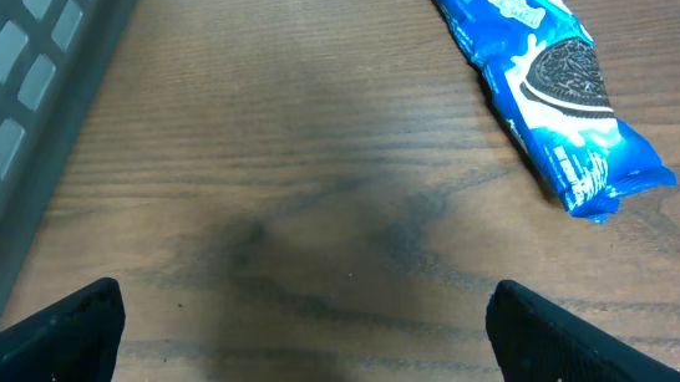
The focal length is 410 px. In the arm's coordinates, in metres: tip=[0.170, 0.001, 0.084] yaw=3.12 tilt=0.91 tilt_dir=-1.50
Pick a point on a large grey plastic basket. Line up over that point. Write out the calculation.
Large grey plastic basket: at (18, 0)
Going straight down, the gripper lands at: (325, 324)
Error right in the image ≈ -0.123 m
Error up in the image ≈ 0.122 m
Image right, in the arm's axes = (cos(yaw), sin(yaw)) = (cos(3.12), sin(3.12)) = (-1.000, 0.022)
Image up, in the arm's axes = (-sin(yaw), cos(yaw)) = (-0.022, -1.000)
Move = error right × image right + error up × image up = -0.123 × (-1.000, 0.022) + 0.122 × (-0.022, -1.000) = (0.120, -0.125) m
Target = tip + move = (0.170, 0.001) + (0.120, -0.125) = (0.290, -0.124) m
Distance to move = √(0.120² + (-0.125)²) = 0.173 m
Already lined up (within 0.02 m)? 0.173 ≥ 0.02, so no
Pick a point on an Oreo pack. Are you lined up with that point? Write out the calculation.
Oreo pack: at (524, 40)
Going straight down, the gripper lands at: (325, 324)
Error right in the image ≈ 0.101 m
Error up in the image ≈ 0.126 m
Image right, in the arm's axes = (cos(yaw), sin(yaw)) = (cos(3.12), sin(3.12)) = (-1.000, 0.022)
Image up, in the arm's axes = (-sin(yaw), cos(yaw)) = (-0.022, -1.000)
Move = error right × image right + error up × image up = 0.101 × (-1.000, 0.022) + 0.126 × (-0.022, -1.000) = (-0.104, -0.124) m
Target = tip + move = (0.170, 0.001) + (-0.104, -0.124) = (0.066, -0.123) m
Distance to move = √((-0.104)² + (-0.124)²) = 0.162 m
Lined up (within 0.02 m)? 0.162 ≥ 0.02, so no
